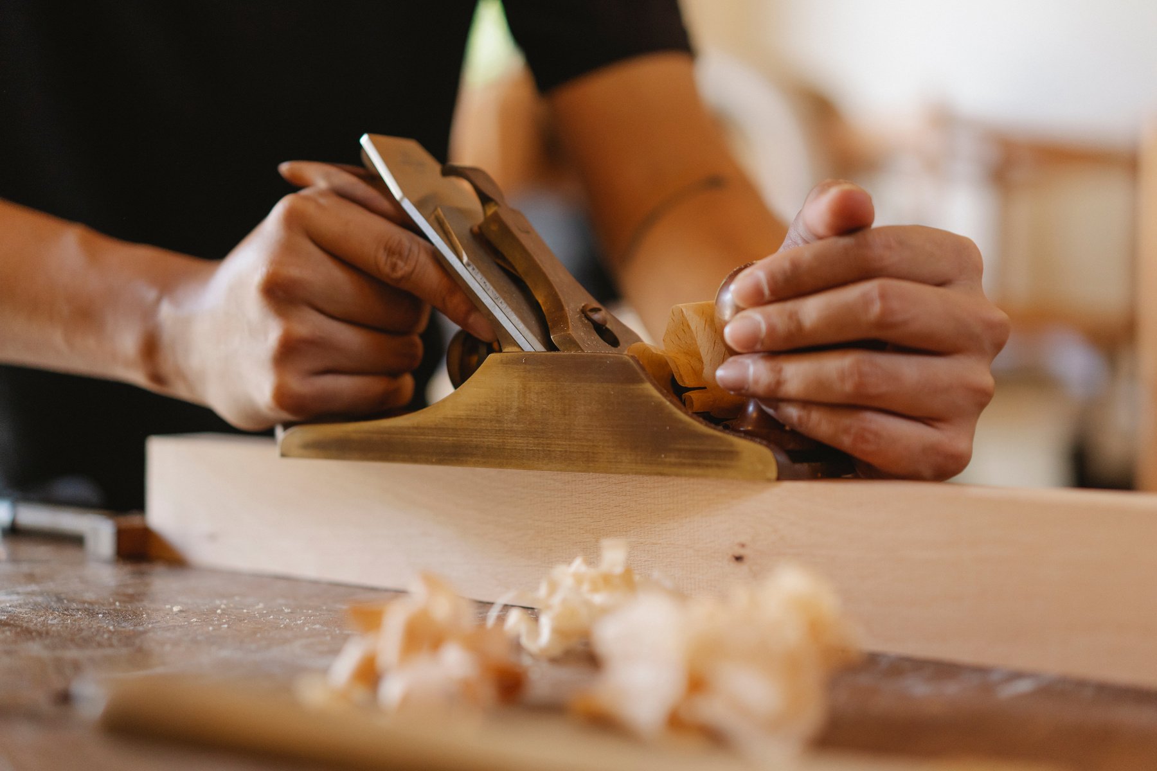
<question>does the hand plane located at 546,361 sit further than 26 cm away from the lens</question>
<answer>yes</answer>
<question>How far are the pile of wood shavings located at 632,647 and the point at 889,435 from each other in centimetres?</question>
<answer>17.5 cm</answer>
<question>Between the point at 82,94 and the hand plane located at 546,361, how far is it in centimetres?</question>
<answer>41.0 cm</answer>
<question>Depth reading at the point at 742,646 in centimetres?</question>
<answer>40.5 cm</answer>
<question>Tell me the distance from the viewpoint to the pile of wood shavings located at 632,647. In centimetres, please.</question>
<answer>41.9 cm</answer>
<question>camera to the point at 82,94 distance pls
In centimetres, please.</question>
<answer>84.8 cm</answer>
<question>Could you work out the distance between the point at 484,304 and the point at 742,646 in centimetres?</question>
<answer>25.4 cm</answer>
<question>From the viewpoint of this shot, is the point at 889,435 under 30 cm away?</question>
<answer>no</answer>
